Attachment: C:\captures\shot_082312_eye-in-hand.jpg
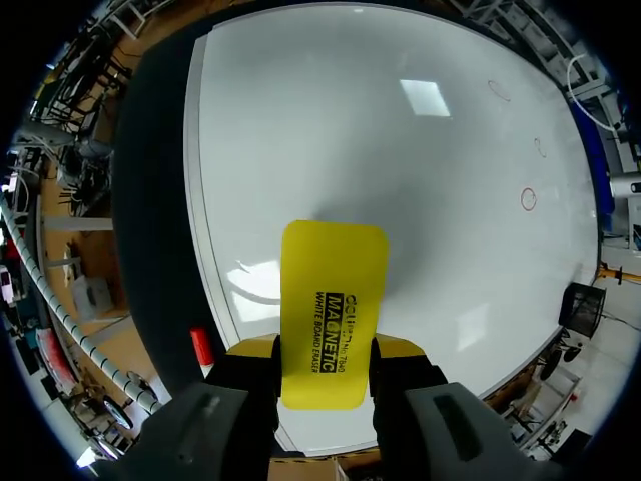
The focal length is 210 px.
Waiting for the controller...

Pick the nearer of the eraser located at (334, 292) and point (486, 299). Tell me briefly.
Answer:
I'd say the eraser located at (334, 292).
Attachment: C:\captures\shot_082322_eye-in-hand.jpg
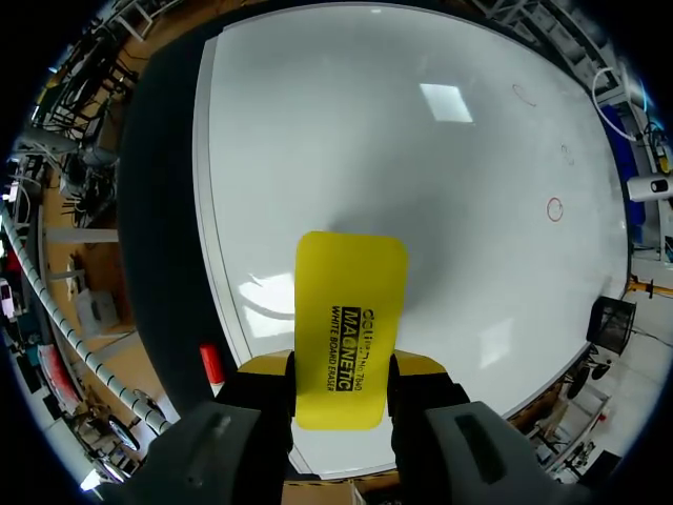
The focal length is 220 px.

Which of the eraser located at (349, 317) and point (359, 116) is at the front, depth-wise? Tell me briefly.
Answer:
The eraser located at (349, 317).
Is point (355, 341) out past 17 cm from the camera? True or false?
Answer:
False.
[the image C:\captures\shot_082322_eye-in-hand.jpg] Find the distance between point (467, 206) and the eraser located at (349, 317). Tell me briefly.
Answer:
Around 14.0 cm, point to point.
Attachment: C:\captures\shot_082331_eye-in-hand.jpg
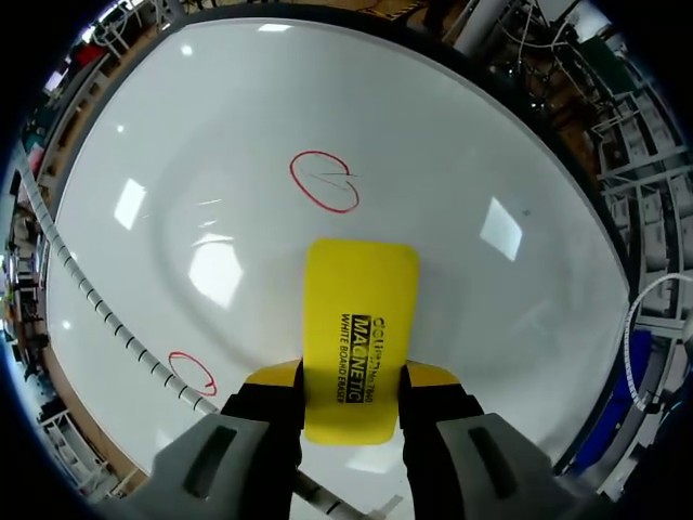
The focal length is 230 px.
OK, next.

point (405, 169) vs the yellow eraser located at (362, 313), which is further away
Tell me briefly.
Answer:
Point (405, 169) is the farther one.
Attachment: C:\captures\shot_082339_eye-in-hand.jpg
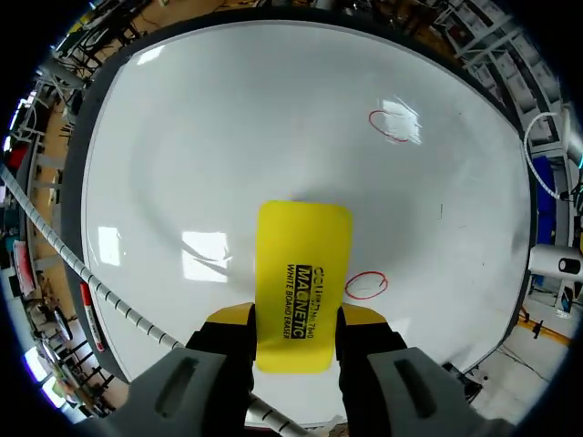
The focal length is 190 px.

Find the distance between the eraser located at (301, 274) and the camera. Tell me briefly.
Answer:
That's 8.7 cm.
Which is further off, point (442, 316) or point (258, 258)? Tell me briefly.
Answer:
Point (442, 316), I'd say.
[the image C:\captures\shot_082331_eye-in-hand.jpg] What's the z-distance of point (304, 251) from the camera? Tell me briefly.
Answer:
About 12.4 cm.
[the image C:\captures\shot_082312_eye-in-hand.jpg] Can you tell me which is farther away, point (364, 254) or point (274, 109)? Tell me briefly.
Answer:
Point (274, 109) is more distant.
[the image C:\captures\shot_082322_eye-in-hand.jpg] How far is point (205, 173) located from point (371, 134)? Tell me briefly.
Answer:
Close to 13.7 cm.
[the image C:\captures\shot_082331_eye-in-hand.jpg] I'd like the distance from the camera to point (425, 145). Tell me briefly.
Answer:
I'd say 13.1 cm.
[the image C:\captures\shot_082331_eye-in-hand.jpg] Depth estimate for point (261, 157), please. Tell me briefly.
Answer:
12.4 cm, roughly.
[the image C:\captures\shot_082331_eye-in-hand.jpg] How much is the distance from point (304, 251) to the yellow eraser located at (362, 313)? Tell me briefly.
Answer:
About 5.5 cm, straight-line.
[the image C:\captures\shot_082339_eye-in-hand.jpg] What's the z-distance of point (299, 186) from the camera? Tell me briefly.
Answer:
15.4 cm or so.
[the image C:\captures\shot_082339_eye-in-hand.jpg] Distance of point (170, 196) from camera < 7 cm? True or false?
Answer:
False.
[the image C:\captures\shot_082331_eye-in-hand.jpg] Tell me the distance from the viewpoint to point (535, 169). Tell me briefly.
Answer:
About 13.9 cm.
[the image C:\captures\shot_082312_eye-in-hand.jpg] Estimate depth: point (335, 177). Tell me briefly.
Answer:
It's about 15.4 cm away.
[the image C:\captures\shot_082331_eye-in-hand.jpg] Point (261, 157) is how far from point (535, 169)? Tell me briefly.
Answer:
Straight line: 21.9 cm.
